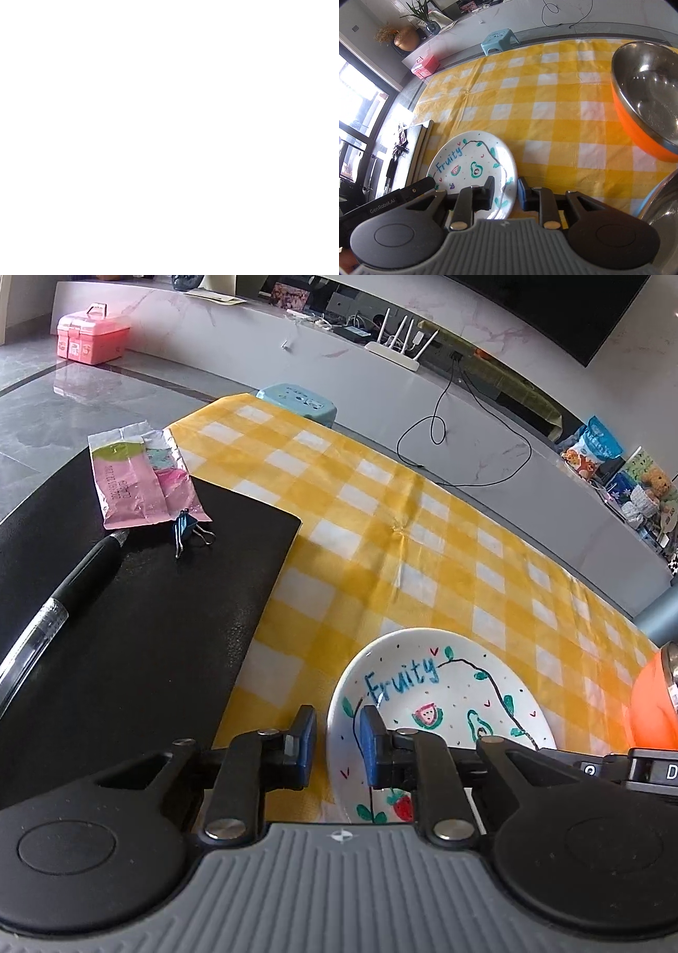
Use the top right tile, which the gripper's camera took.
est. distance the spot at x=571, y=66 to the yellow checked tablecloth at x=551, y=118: 9.6 cm.
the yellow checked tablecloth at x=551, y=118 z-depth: 18.1 cm.
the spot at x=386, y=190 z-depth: 23.3 cm.
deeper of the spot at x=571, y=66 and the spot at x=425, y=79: The spot at x=425, y=79.
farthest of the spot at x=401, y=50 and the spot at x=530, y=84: The spot at x=401, y=50.
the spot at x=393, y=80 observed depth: 164.8 cm.
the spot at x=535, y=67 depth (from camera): 23.0 cm.
